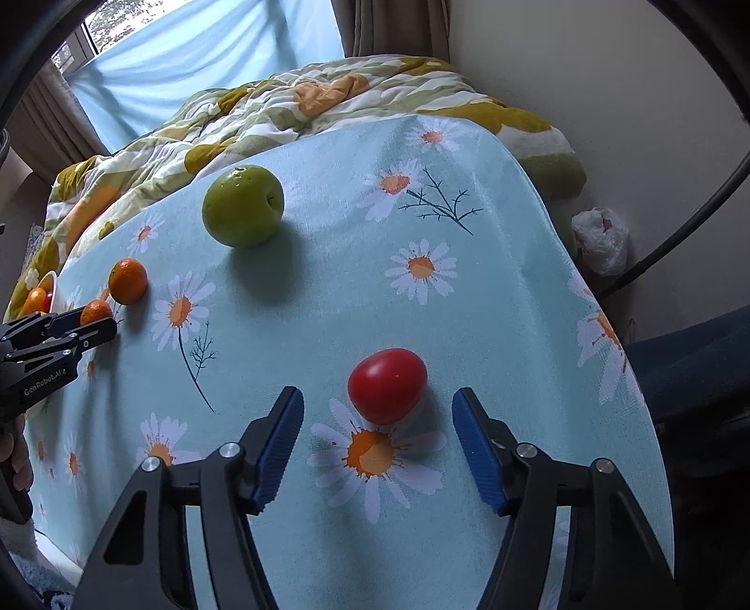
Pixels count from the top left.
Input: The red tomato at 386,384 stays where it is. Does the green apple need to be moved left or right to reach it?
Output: Right.
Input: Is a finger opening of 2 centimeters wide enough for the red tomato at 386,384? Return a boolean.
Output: False
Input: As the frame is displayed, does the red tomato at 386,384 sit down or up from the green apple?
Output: Down.
